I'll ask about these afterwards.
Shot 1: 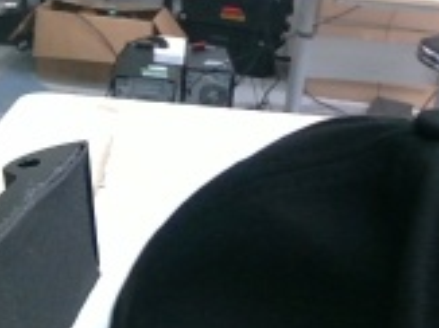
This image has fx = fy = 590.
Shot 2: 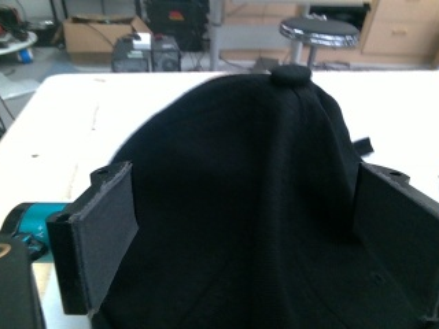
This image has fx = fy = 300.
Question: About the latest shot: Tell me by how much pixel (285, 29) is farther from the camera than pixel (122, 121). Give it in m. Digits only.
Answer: 0.87

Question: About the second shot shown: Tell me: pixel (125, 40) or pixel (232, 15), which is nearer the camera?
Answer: pixel (125, 40)

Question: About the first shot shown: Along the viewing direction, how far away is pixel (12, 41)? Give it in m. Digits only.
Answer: 3.03

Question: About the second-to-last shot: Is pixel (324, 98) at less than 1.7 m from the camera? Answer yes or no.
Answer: no

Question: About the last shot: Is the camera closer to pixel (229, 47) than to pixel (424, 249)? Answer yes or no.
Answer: no

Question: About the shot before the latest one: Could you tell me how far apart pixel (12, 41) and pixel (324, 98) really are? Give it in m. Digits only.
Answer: 1.61

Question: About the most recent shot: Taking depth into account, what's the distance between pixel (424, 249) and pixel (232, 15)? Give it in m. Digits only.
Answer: 2.30

